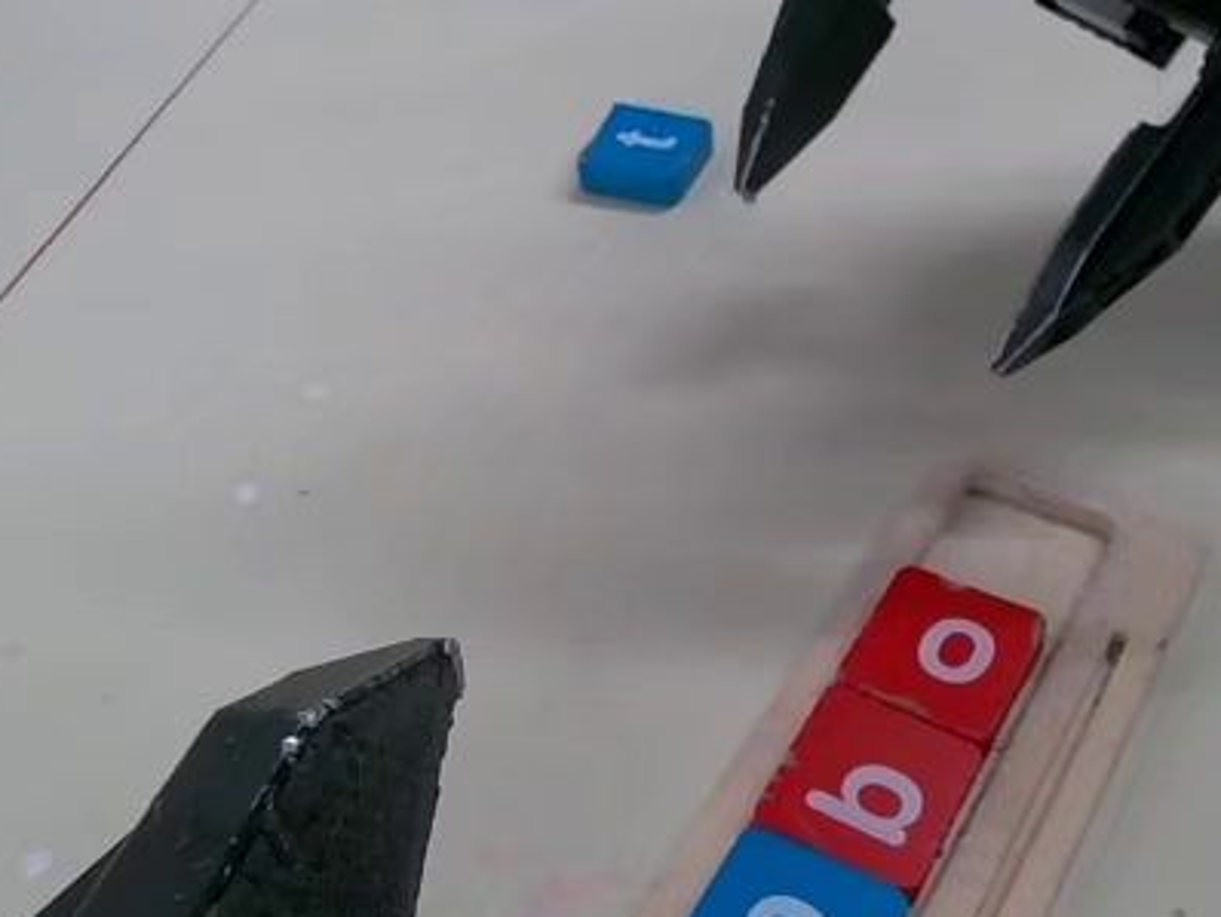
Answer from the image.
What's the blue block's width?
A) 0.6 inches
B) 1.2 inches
B) 1.2 inches
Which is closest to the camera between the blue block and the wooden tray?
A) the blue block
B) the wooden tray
B) the wooden tray
